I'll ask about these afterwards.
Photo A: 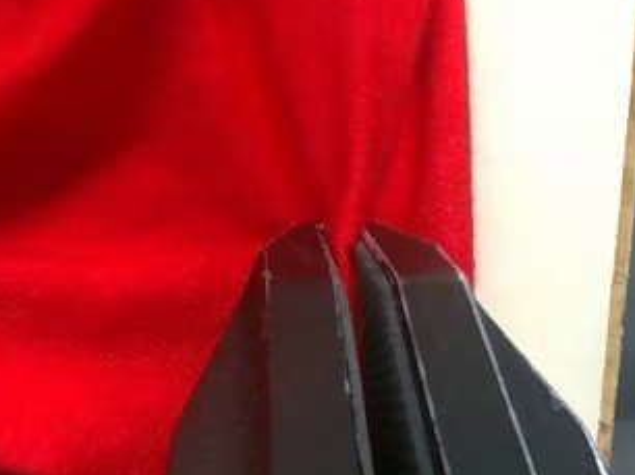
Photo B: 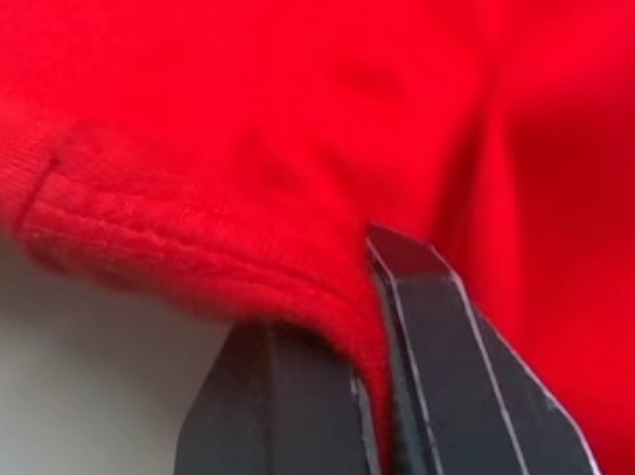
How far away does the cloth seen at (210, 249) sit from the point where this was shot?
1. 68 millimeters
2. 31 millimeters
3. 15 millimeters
1
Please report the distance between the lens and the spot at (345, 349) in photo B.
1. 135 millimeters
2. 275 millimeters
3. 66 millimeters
3
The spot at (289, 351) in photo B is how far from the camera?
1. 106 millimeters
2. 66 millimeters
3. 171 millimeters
2
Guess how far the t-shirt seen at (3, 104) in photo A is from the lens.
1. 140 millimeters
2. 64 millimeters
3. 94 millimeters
3
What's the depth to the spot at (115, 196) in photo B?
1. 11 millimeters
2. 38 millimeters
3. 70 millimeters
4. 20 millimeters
3
